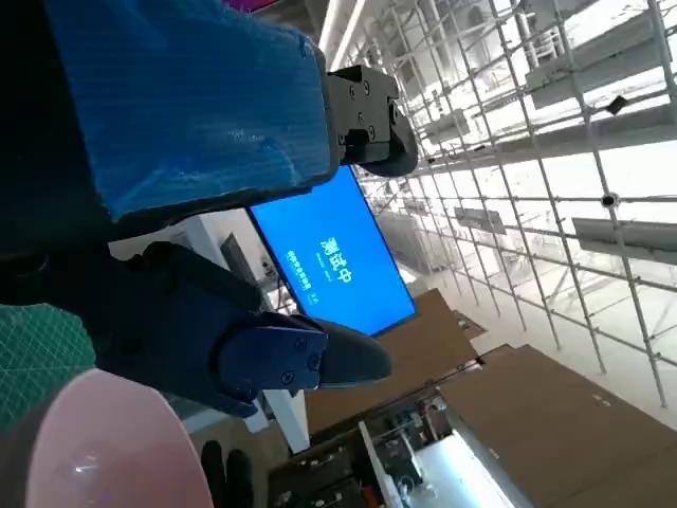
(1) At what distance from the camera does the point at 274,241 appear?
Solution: Maybe 1.31 m.
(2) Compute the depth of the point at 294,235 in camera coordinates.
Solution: I'd say 1.32 m.
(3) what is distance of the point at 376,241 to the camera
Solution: I'd estimate 1.38 m.
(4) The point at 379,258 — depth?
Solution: Approximately 1.39 m.
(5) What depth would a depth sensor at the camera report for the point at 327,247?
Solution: That's 1.35 m.
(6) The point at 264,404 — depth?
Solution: About 1.19 m from the camera.
